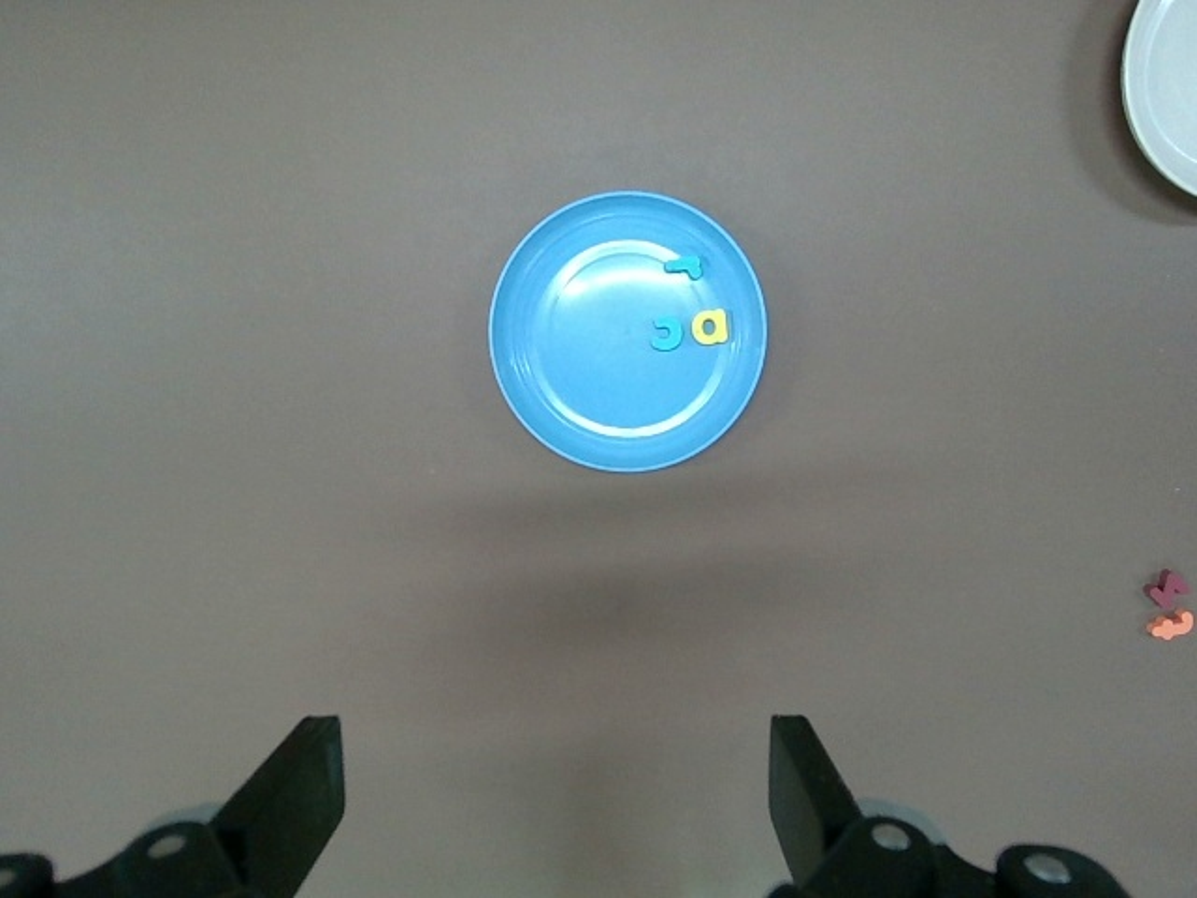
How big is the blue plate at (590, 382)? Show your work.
True size ≈ 19.9 cm
Edge pixels: (627, 191), (627, 472)
Apparent size = 472 - 191 = 281 px
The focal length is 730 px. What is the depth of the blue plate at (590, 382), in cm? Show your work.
Depth = focal length * true size / apparent size = 730 * 19.9 / 281 = 51.7 cm
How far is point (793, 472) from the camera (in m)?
0.55
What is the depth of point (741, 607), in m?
0.57
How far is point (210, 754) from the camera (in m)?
0.62
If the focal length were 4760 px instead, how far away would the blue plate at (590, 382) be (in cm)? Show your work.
Depth = focal length * true size / apparent size = 4760 * 19.9 / 281 = 337.1 cm
